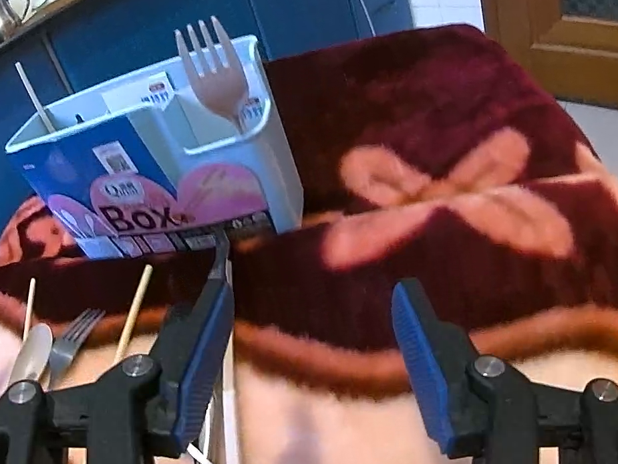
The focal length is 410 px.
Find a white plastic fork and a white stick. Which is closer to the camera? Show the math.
White plastic fork: at (222, 89), depth ≈ 22.1 cm
White stick: at (47, 122), depth ≈ 27.4 cm
Comparison: 22.1 < 27.4
Answer: white plastic fork
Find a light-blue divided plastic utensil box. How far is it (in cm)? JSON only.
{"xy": [140, 170], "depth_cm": 22.0}
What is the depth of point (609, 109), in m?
1.165
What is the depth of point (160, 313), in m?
0.225
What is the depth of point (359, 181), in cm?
29.6
